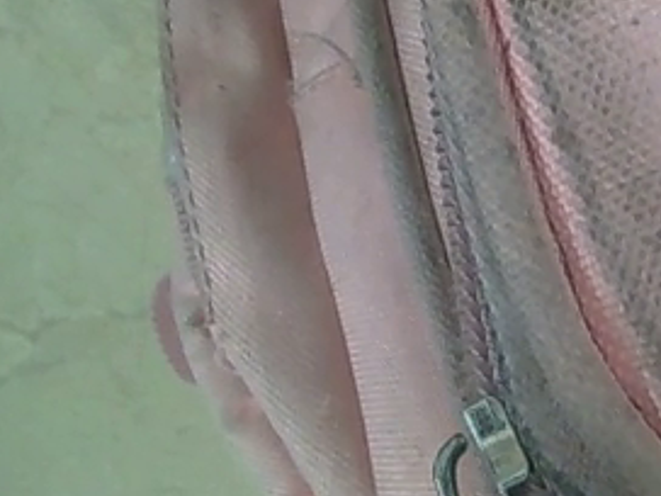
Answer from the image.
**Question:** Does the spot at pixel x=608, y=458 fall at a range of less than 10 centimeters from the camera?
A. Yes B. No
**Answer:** A

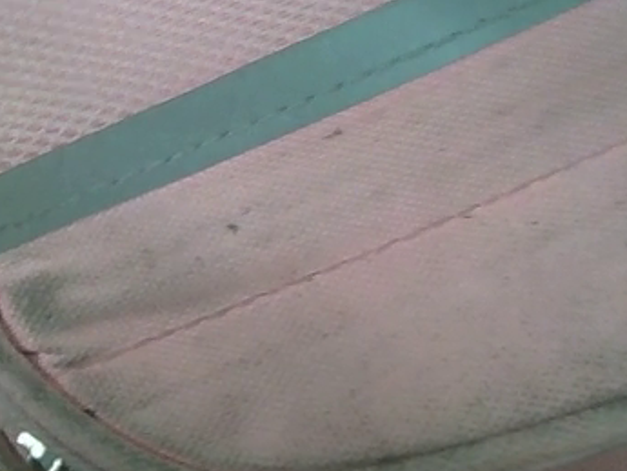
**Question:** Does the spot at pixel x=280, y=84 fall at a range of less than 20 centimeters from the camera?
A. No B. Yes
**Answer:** B

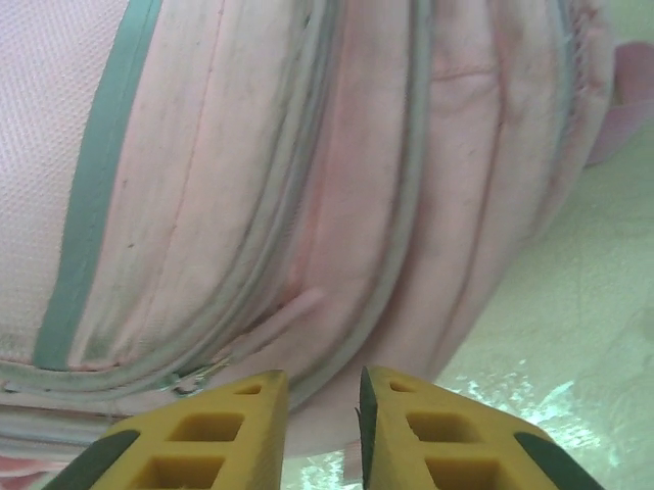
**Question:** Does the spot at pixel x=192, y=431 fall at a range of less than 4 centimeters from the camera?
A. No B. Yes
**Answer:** A

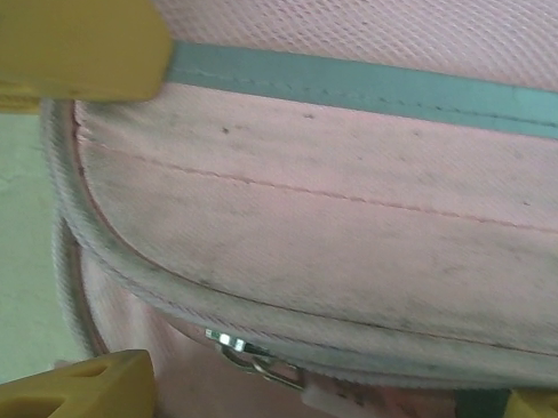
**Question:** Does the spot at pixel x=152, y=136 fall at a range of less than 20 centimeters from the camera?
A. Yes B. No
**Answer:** A

